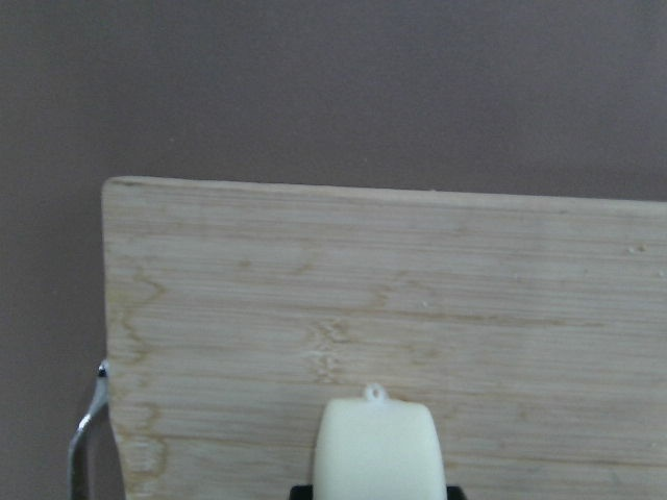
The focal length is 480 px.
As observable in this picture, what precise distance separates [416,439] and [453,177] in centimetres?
8.5

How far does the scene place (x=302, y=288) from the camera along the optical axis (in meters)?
0.152

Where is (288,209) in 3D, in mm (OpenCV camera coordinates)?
(-14, -12, 149)

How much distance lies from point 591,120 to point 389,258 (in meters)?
0.083

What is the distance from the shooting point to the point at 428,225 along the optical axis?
149 mm

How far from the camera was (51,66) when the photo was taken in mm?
162

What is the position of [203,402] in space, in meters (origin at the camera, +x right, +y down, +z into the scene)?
(-0.043, 0.051, 0.158)

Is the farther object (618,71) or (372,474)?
(618,71)

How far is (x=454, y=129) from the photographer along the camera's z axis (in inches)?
6.38

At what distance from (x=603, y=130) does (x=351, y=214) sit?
0.296 ft

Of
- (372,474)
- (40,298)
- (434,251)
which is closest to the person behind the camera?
(372,474)

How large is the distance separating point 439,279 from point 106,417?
0.414 feet

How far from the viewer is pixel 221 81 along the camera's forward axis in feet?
0.531

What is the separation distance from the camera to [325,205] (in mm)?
149

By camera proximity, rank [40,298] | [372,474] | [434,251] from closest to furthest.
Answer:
1. [372,474]
2. [434,251]
3. [40,298]

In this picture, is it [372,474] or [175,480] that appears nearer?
[372,474]

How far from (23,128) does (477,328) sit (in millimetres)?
167

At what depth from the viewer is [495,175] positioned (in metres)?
0.164

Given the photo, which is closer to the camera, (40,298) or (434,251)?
(434,251)

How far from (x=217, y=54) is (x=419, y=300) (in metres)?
0.105

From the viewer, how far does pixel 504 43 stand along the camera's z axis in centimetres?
15.8

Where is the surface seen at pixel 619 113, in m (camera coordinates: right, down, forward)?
(0.095, -0.045, 0.160)

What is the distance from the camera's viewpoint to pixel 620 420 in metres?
0.157
